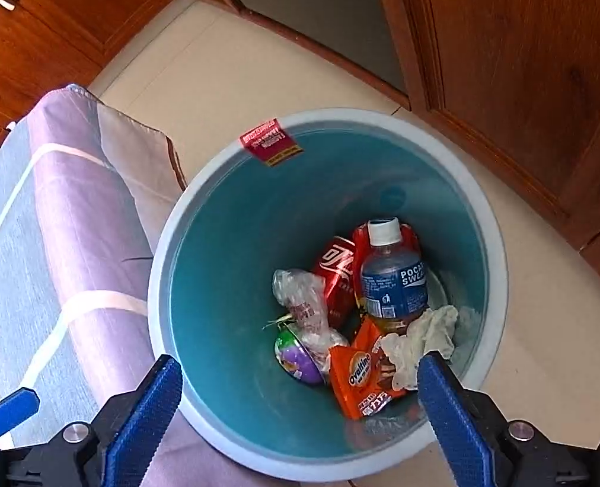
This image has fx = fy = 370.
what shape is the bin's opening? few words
round, like a circle
Find the distance between the surface at x=485, y=232 and the camera. In centimetres, please. Roughly is fine.
17
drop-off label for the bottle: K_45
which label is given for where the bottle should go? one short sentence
The bottle should go to K_45.
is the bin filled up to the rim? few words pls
no, mostly empty
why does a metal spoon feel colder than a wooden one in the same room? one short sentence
Metal conducts heat away from your hand faster than wood does.
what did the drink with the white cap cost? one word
Unknown
